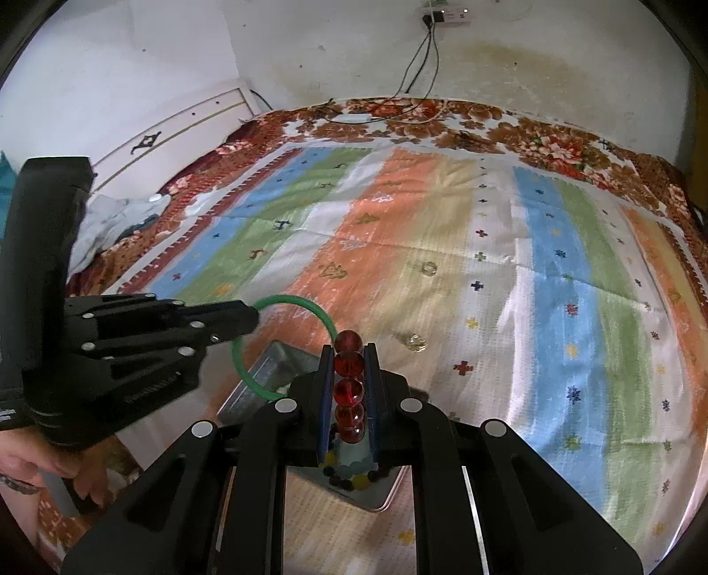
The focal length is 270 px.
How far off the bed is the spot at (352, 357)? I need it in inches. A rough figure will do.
6 inches
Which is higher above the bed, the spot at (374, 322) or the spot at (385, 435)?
the spot at (385, 435)
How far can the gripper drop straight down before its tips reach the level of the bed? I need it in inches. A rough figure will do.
5 inches
